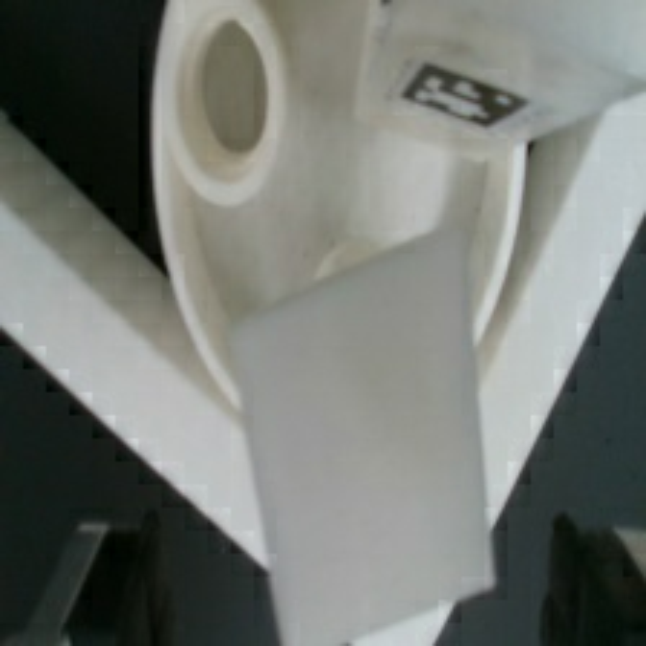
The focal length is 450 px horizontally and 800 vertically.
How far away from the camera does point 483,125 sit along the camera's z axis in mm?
101

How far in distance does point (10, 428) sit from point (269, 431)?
0.492 ft

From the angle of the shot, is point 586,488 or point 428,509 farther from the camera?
point 586,488

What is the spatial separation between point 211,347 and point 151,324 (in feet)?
0.07

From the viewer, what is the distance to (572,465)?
17.4 cm

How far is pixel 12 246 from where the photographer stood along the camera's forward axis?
12.9cm

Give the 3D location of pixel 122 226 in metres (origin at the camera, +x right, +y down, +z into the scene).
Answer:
(-0.071, -0.018, 0.158)

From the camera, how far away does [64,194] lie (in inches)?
5.90

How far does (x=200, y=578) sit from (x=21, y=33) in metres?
0.13

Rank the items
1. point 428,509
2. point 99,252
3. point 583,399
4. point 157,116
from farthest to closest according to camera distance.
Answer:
point 583,399 → point 99,252 → point 157,116 → point 428,509

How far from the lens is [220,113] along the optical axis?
146mm

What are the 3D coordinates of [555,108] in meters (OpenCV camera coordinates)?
(0.040, -0.021, 0.081)

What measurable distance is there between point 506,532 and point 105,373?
0.485ft

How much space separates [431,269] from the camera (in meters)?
0.07

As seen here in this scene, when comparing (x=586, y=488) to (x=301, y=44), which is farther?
(x=586, y=488)

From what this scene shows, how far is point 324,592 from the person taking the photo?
0.08 m

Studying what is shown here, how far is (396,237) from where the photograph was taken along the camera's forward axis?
0.15 meters

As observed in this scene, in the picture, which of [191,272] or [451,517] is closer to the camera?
[451,517]

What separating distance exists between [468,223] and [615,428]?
0.260 feet

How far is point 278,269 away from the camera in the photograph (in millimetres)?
150

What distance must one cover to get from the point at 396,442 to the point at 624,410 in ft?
0.46

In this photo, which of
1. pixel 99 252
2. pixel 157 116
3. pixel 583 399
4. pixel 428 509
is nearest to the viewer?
pixel 428 509

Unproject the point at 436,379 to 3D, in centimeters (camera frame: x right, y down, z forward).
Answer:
(1.7, 0.5, 6.9)
